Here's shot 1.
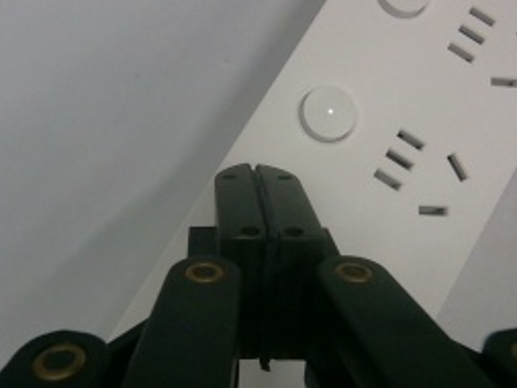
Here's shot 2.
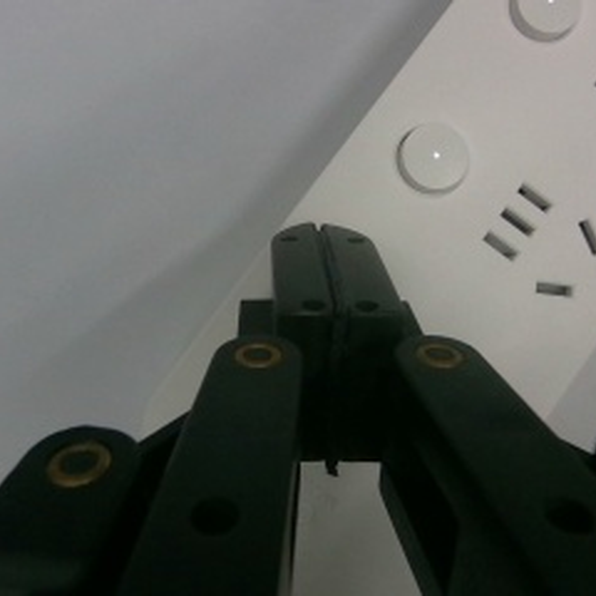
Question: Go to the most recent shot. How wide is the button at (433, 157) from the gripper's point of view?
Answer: 15 mm.

